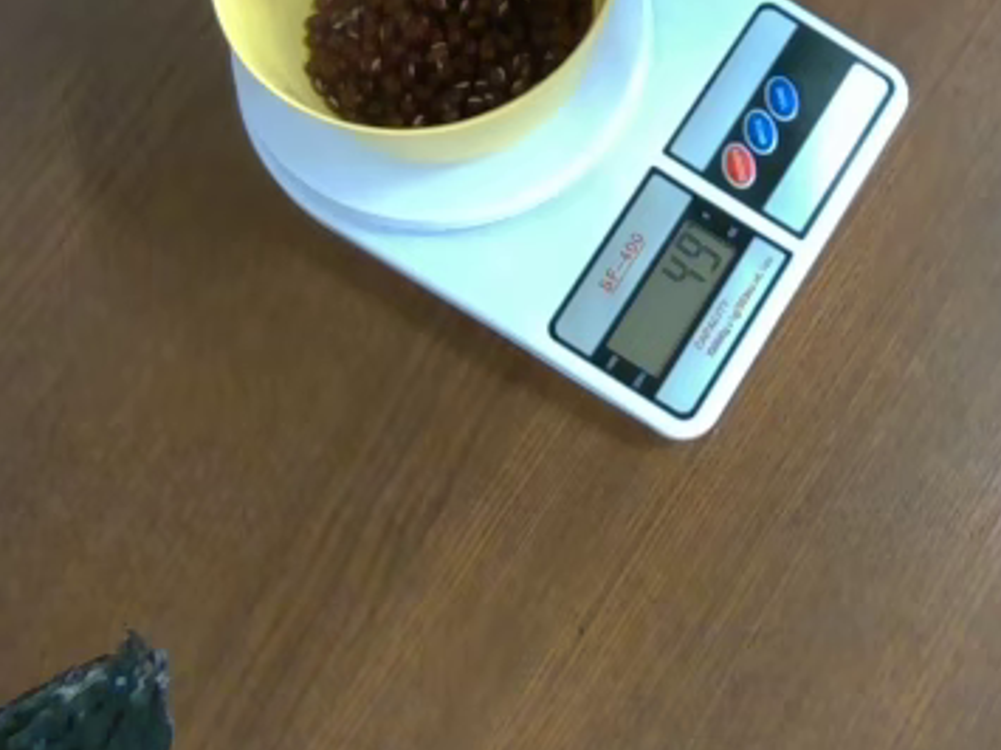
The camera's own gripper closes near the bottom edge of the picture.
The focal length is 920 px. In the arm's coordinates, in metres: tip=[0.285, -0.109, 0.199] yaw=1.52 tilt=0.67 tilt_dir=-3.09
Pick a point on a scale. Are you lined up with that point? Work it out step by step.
Scale: pixel (624, 238)
Where the gripper would land if it went straight down: (650, 631)
Gap right in the picture ≈ -0.008 m
Gap up in the picture ≈ 0.128 m
Picture right, in the arm's axes = (cos(yaw), sin(yaw)) = (cos(1.52), sin(1.52)) = (0.051, 0.999)
Picture up, in the arm's axes = (-sin(yaw), cos(yaw)) = (-0.999, 0.051)
Move = gap right × picture right + gap up × picture up = -0.008 × (0.051, 0.999) + 0.128 × (-0.999, 0.051) = (-0.128, -0.001) m
Goal = tip + move = (0.285, -0.109) + (-0.128, -0.001) = (0.157, -0.110) m
Distance to move = √((-0.128)² + (-0.001)²) = 0.128 m
Lined up (within 0.02 m)? 0.128 ≥ 0.02, so no
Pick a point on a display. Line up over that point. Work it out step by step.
Display: pixel (695, 266)
Where the gripper would land if it went straight down: (650, 631)
Gap right in the picture ≈ 0.015 m
Gap up in the picture ≈ 0.119 m
Picture right, in the arm's axes = (cos(yaw), sin(yaw)) = (cos(1.52), sin(1.52)) = (0.051, 0.999)
Picture up, in the arm's axes = (-sin(yaw), cos(yaw)) = (-0.999, 0.051)
Move = gap right × picture right + gap up × picture up = 0.015 × (0.051, 0.999) + 0.119 × (-0.999, 0.051) = (-0.118, 0.021) m
Goal = tip + move = (0.285, -0.109) + (-0.118, 0.021) = (0.167, -0.088) m
Distance to move = √((-0.118)² + 0.021²) = 0.120 m
Already lined up (within 0.02 m)? 0.120 ≥ 0.02, so no
